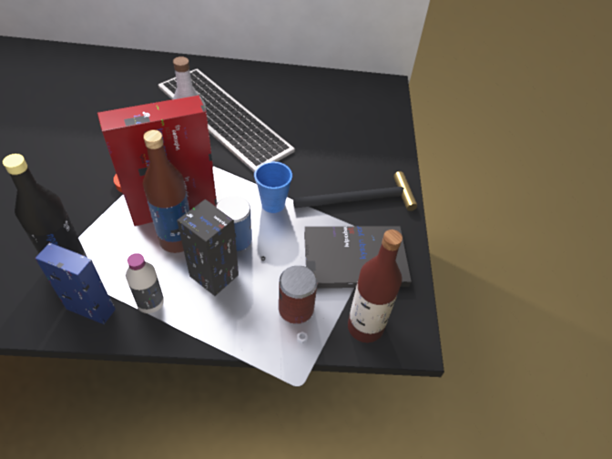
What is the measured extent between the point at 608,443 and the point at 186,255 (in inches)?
62.23

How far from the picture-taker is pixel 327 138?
1.399 m

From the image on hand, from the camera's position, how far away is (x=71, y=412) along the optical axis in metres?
1.684

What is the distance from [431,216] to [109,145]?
159.5 cm

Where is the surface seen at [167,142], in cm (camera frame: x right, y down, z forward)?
(-27.2, -17.1, 103.1)

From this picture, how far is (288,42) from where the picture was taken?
1546 mm

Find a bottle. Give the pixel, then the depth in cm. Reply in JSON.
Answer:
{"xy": [376, 291], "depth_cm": 88.0}

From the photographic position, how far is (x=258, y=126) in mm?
1390

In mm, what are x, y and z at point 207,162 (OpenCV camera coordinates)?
(-210, -143, 1111)

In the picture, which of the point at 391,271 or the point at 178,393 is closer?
the point at 391,271

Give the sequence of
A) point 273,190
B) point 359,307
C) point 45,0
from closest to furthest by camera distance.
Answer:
point 359,307
point 273,190
point 45,0

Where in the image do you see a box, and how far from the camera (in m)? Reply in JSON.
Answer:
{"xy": [209, 246], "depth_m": 0.948}

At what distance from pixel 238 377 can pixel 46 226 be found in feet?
3.270

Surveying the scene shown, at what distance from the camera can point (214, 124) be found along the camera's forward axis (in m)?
1.385

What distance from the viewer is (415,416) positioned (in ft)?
5.629

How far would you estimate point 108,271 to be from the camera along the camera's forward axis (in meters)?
1.101

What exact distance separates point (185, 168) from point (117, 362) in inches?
38.61

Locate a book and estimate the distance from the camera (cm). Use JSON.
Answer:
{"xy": [347, 253], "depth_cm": 113.6}

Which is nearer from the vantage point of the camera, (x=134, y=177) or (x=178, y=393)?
(x=134, y=177)

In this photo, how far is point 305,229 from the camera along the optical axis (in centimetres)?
117.3
